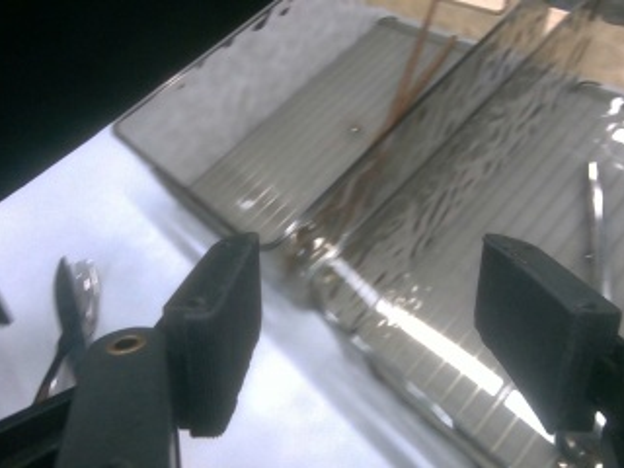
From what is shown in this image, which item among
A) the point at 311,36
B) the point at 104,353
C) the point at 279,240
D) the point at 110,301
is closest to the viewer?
the point at 104,353

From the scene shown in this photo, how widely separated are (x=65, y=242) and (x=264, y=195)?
15.8 centimetres

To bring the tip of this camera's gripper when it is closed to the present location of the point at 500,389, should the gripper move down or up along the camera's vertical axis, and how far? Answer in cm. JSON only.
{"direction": "down", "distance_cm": 7.0}

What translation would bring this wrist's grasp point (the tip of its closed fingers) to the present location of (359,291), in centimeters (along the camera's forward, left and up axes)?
(10.4, -1.1, -2.3)

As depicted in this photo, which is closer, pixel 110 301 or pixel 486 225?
pixel 486 225

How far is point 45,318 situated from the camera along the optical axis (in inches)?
11.56

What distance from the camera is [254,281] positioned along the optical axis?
0.090 m

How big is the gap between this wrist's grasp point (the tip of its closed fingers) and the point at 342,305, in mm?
100

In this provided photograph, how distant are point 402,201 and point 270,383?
0.123m

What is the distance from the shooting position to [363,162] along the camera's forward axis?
0.666ft

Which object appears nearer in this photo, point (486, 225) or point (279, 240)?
point (279, 240)

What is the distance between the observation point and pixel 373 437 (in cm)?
20.8

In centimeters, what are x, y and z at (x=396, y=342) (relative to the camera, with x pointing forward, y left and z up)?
(22.8, -4.6, -5.9)

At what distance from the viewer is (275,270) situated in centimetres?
21.1

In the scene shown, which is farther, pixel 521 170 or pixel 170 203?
pixel 170 203

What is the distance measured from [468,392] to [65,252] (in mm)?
293

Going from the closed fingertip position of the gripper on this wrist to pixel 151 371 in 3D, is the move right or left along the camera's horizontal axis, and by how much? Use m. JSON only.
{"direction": "left", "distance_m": 0.036}

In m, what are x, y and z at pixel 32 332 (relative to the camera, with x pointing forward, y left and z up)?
(0.290, 0.187, -0.066)

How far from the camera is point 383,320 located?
23.6cm

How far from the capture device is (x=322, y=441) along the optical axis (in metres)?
0.212

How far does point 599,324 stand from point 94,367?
0.077 m

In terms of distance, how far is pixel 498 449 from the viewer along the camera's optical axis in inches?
7.46

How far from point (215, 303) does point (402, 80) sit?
313mm

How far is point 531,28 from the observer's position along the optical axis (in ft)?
0.823

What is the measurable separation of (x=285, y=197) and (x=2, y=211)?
248 millimetres

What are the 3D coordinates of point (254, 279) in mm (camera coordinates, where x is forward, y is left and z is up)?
(90, 12, -10)

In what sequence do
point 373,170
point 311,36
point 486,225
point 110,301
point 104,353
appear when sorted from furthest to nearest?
point 311,36
point 110,301
point 486,225
point 373,170
point 104,353
